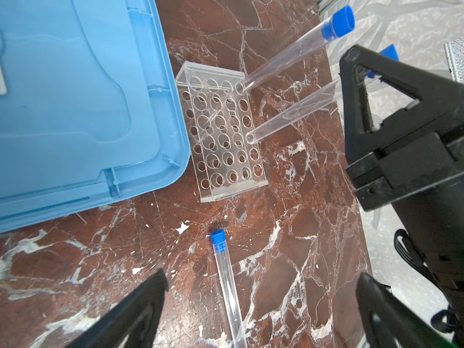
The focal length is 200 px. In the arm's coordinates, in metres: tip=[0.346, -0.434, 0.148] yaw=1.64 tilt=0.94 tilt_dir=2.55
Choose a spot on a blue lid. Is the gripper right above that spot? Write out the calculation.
Blue lid: at (217, 236)
Where the gripper would land: (169, 253)
Gap right in the picture ~ 0.044 m
Gap up in the picture ~ 0.015 m
Picture right, in the arm's axes = (cos(yaw), sin(yaw)) = (cos(1.64), sin(1.64)) = (-0.069, 0.998)
Picture up, in the arm's axes = (-sin(yaw), cos(yaw)) = (-0.998, -0.069)
Move = gap right * picture right + gap up * picture up = 0.044 * (-0.069, 0.998) + 0.015 * (-0.998, -0.069) = (-0.018, 0.043) m
Goal = tip + move = (0.346, -0.434) + (-0.018, 0.043) = (0.328, -0.391) m
Length of the move = sqrt((-0.018)**2 + 0.043**2) = 0.047 m
Lined up (within 0.02 m)? 0.047 >= 0.02, so no
